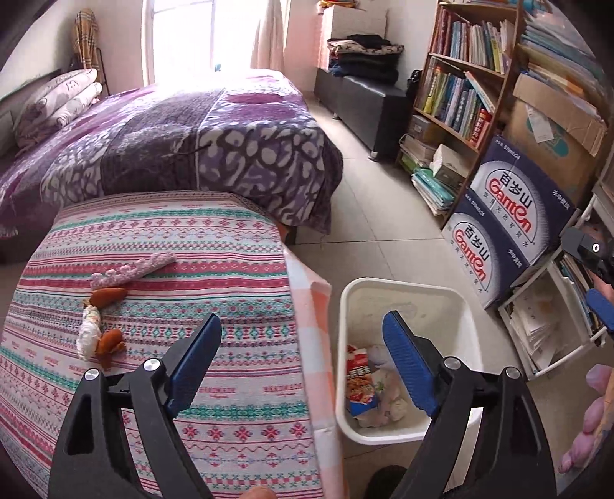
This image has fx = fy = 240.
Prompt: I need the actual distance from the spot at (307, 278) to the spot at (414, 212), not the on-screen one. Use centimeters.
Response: About 77.2 centimetres.

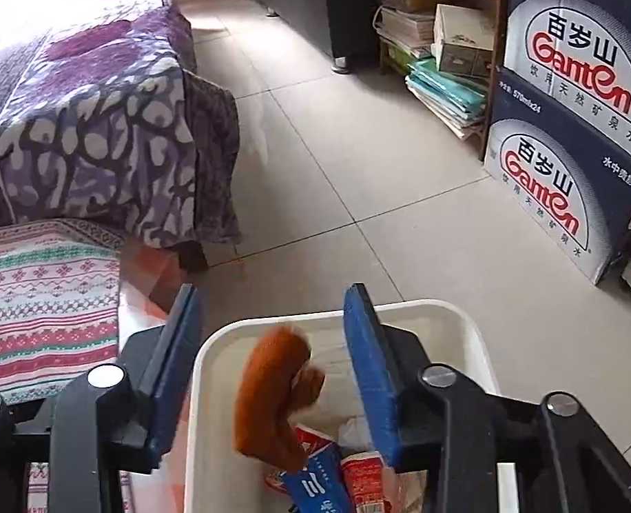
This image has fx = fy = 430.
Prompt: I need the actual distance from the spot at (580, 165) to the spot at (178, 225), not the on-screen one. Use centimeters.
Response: About 61.9 centimetres.

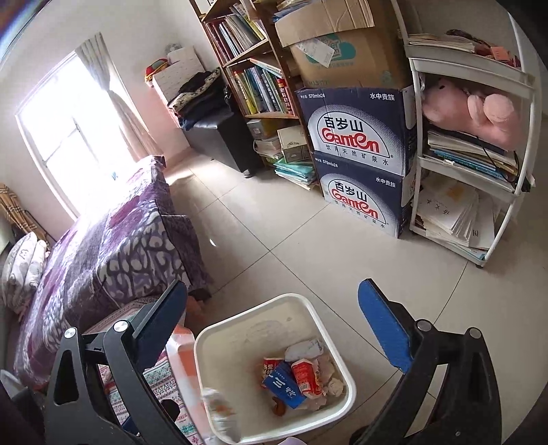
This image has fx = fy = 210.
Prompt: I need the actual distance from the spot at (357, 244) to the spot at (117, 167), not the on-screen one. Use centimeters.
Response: About 261.2 centimetres.

